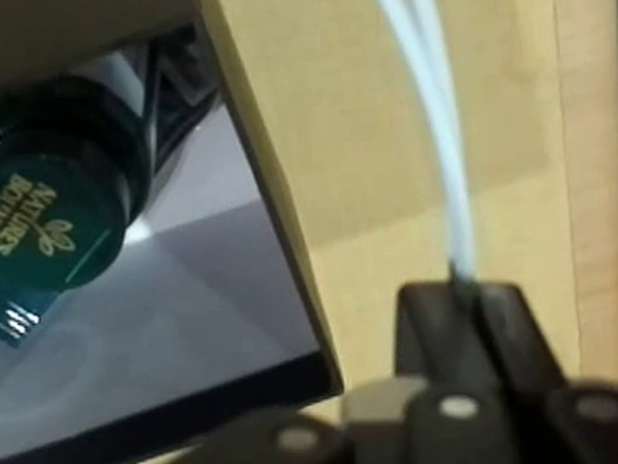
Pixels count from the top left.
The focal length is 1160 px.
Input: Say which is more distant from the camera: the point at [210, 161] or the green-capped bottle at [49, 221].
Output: The point at [210, 161]
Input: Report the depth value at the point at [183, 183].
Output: Roughly 398 millimetres
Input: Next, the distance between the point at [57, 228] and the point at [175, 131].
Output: Roughly 113 millimetres
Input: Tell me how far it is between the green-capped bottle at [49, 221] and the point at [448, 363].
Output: Roughly 151 millimetres
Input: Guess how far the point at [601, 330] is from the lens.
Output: Roughly 469 millimetres
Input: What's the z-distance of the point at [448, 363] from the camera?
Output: Roughly 145 millimetres
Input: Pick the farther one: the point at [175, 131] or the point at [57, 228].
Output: The point at [175, 131]
